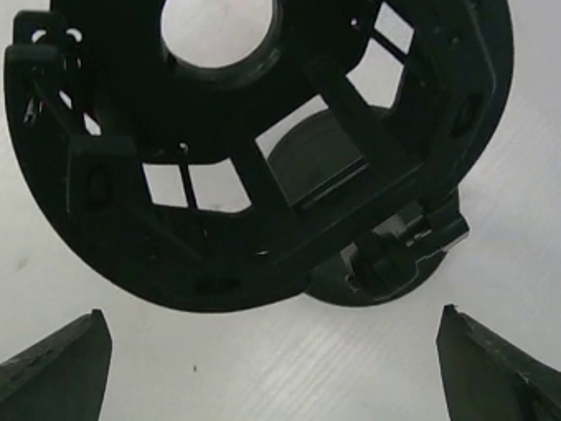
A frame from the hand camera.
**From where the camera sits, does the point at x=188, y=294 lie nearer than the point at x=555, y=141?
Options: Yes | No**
Yes

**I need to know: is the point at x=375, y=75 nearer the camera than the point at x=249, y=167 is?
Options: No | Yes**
No

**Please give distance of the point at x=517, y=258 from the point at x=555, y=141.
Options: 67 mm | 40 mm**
67 mm

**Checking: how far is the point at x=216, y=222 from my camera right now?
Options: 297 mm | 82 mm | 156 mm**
156 mm

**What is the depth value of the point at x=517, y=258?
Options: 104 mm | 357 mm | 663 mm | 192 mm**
357 mm

